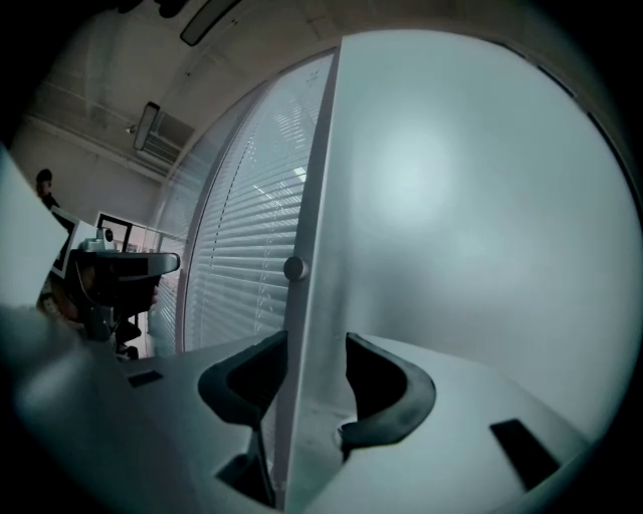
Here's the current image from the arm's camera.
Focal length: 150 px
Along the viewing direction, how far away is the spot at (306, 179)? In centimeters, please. About 22.6cm.
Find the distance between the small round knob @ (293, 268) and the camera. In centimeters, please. About 18.8cm.
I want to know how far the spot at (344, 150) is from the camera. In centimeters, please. About 22.3cm.
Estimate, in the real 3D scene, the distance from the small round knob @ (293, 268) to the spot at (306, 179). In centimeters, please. About 14.5cm.
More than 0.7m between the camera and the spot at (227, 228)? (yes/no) No.
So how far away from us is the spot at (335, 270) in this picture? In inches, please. About 7.5in.
